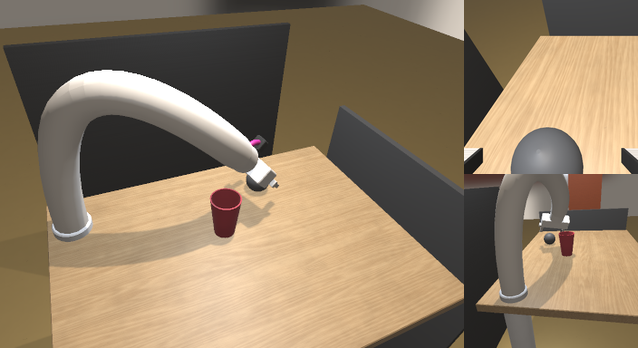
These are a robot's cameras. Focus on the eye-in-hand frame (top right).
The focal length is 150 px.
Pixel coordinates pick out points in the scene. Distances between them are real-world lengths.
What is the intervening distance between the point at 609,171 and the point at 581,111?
0.079 meters

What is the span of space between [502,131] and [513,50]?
1.642 metres

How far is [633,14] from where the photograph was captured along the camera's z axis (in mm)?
343

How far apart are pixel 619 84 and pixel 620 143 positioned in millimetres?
94

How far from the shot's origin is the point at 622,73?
242 mm

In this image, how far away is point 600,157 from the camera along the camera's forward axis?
0.165 m

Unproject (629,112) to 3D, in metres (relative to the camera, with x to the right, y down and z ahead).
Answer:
(0.103, 0.034, 0.194)

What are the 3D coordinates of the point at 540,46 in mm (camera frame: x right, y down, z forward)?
(-25, -94, 345)

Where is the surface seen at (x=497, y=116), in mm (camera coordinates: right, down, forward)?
(-83, 47, 232)

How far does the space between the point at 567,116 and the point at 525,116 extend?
0.062 meters

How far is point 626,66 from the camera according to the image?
0.823 feet

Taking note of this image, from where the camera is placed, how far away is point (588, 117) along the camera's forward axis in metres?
0.200

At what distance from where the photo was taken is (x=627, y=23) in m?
0.363

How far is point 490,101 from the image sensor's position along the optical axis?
24.20 inches

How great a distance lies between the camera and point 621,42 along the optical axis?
29.7 cm

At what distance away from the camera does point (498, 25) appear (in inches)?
92.37
